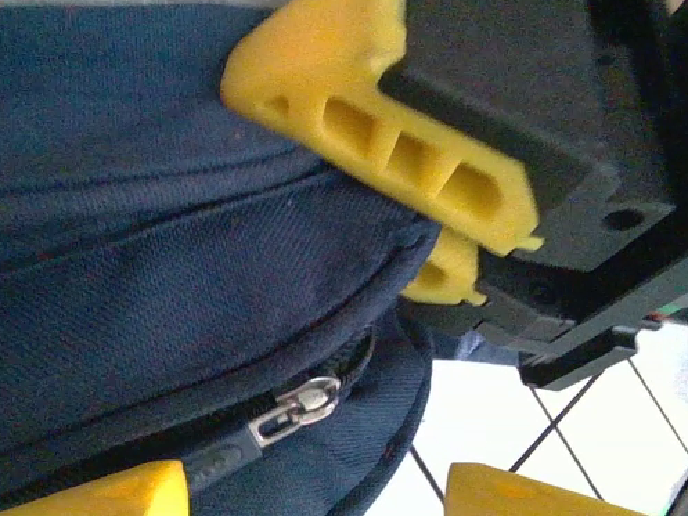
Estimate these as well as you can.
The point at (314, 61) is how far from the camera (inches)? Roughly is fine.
Somewhere near 3 in.
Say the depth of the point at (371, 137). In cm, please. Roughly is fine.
Around 9 cm.
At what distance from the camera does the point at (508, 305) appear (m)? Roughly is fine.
Depth: 0.11 m.
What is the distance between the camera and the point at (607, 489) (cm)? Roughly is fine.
The point at (607, 489) sits about 35 cm away.
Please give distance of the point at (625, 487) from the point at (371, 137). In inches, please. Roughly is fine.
Close to 14 in.
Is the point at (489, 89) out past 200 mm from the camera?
no
